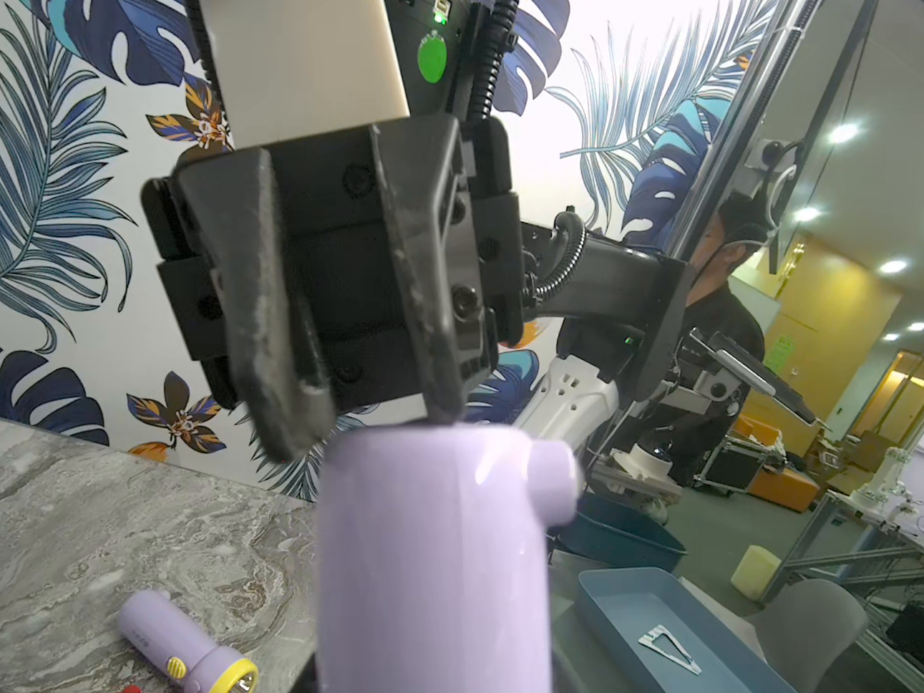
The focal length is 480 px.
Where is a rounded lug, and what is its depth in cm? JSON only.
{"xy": [553, 477], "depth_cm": 7.9}
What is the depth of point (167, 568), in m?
0.47
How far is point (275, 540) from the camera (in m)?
0.57
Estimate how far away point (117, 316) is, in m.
0.62
